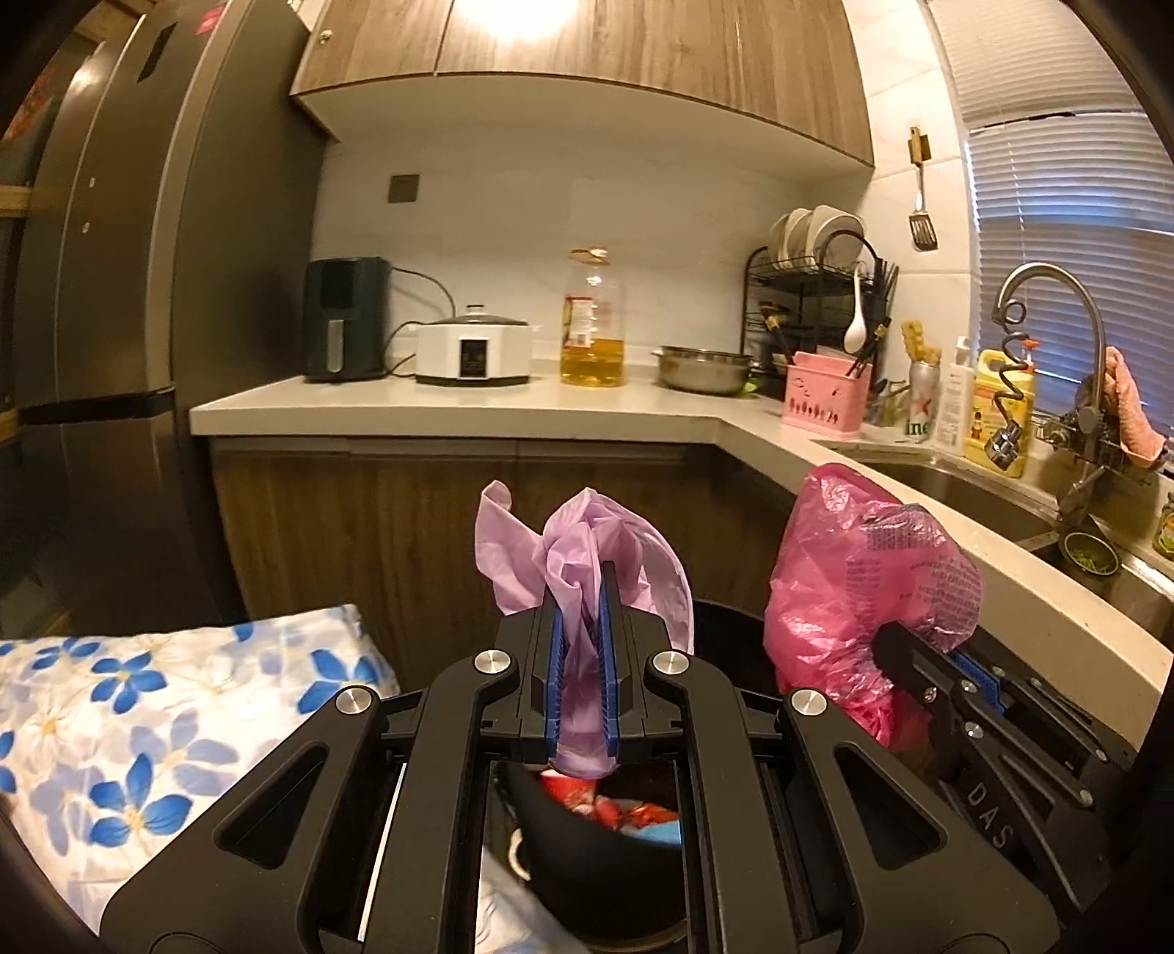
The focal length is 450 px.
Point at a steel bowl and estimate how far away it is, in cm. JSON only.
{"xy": [704, 367], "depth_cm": 107.6}
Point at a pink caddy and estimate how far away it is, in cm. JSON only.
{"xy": [825, 389], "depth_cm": 69.5}
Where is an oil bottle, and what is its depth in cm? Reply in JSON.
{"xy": [593, 323], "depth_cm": 102.1}
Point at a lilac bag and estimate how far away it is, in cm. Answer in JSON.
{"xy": [587, 550], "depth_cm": 12.3}
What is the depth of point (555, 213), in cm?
113.0
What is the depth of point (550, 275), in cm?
117.6
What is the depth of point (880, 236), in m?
0.909
